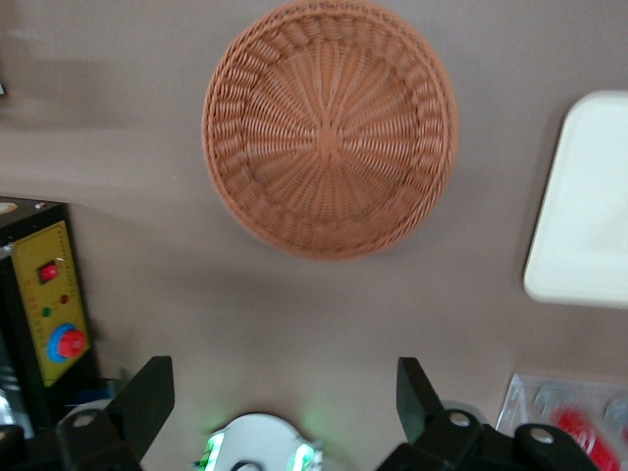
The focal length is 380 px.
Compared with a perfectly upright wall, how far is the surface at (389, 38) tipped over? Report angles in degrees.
25
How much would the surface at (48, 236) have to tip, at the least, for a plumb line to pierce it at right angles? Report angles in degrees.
88
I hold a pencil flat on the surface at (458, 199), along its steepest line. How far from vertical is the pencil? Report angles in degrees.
90
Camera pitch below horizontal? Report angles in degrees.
68
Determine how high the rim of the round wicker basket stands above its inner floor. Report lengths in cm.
5.0
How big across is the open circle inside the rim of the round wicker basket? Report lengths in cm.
27.3
